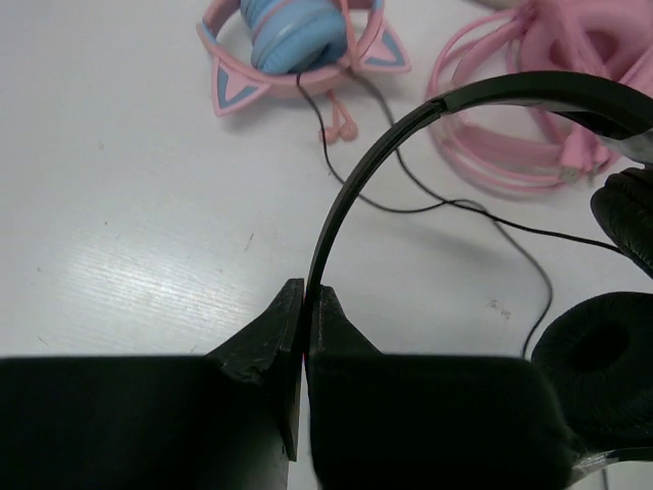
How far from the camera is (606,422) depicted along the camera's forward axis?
14.0 cm

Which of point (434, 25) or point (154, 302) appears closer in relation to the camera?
point (154, 302)

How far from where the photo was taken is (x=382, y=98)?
394 millimetres

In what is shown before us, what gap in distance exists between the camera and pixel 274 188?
363 mm

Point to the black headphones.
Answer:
(531,87)

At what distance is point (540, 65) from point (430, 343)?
0.29 metres

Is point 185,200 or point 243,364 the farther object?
point 185,200

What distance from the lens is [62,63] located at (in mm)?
354

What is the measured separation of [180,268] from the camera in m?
0.34

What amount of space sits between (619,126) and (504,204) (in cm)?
28.9

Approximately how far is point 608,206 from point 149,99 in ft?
1.18

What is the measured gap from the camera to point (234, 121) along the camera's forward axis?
36.8 centimetres

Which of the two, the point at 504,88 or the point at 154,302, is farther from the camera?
the point at 154,302

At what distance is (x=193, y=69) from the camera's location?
370 millimetres

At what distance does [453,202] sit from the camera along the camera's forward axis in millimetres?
386

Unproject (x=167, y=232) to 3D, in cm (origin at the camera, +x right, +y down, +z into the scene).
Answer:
(-13.6, -1.4, 34.3)

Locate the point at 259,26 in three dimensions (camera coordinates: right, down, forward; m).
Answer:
(-0.054, -0.180, 0.322)

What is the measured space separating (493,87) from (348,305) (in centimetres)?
26.3
